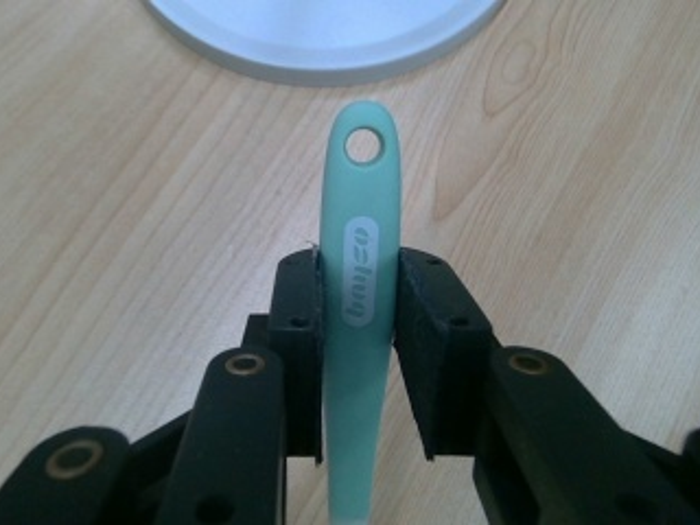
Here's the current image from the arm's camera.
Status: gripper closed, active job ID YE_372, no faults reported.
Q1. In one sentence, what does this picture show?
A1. A black two-jaw gripper holds a mint-green handle above a wood-grain surface, with part of a pale round-edged object behind it.

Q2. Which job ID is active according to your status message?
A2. YE_372

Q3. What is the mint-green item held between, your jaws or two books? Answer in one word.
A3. Jaws

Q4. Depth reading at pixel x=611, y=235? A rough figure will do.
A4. About 211mm

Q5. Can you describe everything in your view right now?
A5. My black gripper jaws are closed around a mint-green handle with a hole near its end and a pale label with lettering on it. Below is a light wood-grain surface. The edge of a pale, rounded object is visible at the top of the view.

